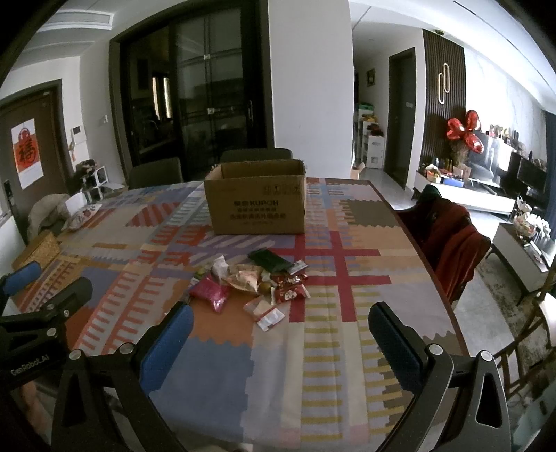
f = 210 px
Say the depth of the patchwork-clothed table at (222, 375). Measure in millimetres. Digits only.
249

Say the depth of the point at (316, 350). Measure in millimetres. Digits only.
279

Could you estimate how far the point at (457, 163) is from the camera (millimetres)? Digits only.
1863

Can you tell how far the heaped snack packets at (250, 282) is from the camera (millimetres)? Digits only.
363

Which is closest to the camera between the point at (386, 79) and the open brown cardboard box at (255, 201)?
open brown cardboard box at (255, 201)

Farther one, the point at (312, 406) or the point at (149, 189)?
point at (149, 189)

